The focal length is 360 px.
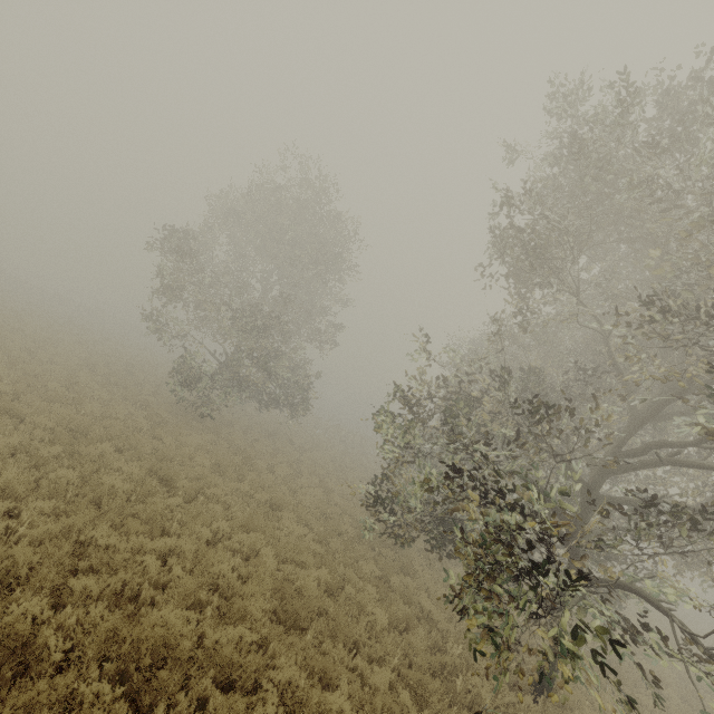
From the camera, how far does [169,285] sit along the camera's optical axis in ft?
66.5

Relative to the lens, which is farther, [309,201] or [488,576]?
[309,201]

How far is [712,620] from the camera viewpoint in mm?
33469

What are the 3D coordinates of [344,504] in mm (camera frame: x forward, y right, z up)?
(15586, -560, -6454)

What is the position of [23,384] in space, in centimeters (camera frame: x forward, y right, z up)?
(1263, -1178, -97)

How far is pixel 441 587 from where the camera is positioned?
12016mm

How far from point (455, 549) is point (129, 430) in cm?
1259

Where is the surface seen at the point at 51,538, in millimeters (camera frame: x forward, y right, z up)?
(6527, -5579, -3315)

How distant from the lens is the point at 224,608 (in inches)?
271

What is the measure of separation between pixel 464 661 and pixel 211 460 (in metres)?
10.5

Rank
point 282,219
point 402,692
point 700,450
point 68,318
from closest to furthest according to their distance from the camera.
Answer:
point 402,692, point 700,450, point 282,219, point 68,318

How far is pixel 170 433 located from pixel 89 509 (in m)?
6.94

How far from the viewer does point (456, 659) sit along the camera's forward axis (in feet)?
25.9

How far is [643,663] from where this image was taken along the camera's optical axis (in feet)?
44.6

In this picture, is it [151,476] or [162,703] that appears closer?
[162,703]

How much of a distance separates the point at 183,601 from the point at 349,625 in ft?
11.4

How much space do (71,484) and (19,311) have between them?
89.8 ft

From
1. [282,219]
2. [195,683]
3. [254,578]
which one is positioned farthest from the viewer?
[282,219]

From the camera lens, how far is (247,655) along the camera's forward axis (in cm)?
592
